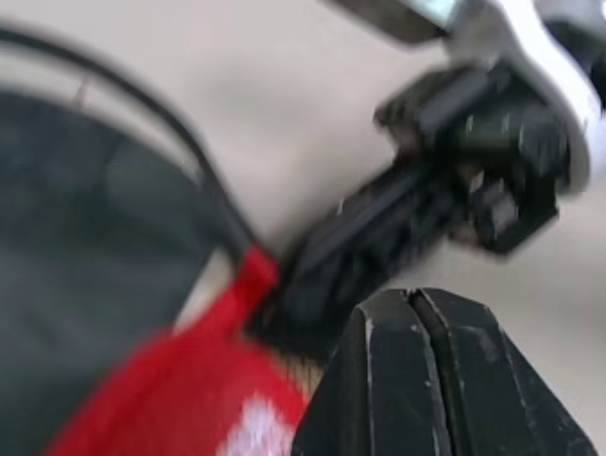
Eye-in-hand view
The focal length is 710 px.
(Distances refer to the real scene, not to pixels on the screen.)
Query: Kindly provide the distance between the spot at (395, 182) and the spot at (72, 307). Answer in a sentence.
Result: I'd say 11.2 centimeters.
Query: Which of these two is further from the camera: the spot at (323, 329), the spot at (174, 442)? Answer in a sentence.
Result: The spot at (323, 329) is farther.
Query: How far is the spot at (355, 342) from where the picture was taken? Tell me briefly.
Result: Close to 7.7 centimeters.
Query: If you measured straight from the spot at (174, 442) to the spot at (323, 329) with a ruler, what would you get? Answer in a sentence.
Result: I get 6.5 centimeters.
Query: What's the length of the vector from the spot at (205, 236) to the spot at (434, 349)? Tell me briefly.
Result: Close to 18.5 centimeters.
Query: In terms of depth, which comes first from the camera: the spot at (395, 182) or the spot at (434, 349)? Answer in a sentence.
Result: The closer one is the spot at (434, 349).
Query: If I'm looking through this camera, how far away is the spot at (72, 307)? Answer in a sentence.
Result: It's roughly 22.3 centimeters from the lens.
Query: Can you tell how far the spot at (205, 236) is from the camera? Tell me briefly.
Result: 25.4 centimeters, roughly.
